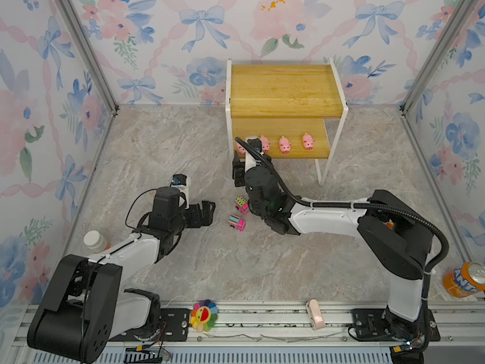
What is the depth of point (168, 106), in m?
1.24
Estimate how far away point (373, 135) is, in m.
1.14
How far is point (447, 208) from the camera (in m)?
1.01
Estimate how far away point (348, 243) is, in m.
0.89
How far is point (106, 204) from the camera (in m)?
0.97
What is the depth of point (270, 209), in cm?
68.8
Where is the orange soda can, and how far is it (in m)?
(471, 278), 0.722 m
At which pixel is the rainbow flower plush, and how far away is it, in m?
(204, 314), 0.763 m
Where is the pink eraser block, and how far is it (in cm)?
(319, 322), 74.1 cm
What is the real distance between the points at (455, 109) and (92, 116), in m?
1.25
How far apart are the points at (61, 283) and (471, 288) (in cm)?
87.0
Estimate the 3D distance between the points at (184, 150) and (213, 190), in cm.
19.8
